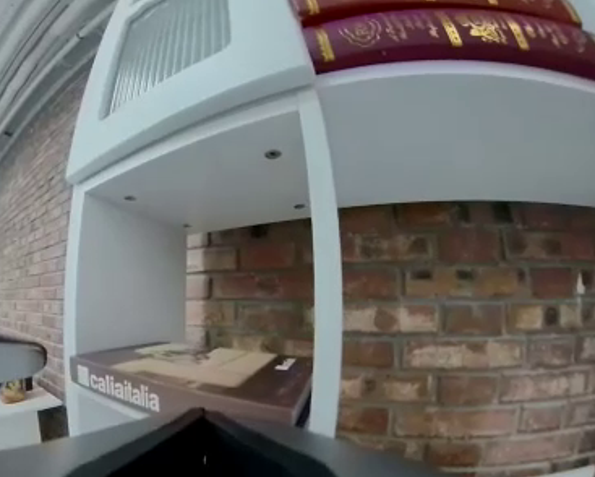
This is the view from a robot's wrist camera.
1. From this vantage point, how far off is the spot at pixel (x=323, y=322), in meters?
The depth is 0.141m.
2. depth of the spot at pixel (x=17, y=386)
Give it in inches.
Its depth is about 13.7in.
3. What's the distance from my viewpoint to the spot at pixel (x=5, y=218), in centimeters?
It's 91.5cm away.
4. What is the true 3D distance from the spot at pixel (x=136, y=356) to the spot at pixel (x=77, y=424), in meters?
Estimated: 0.120m.
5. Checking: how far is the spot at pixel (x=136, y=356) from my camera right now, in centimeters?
Roughly 20.3cm from the viewpoint.
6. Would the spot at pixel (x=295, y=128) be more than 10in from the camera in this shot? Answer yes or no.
No
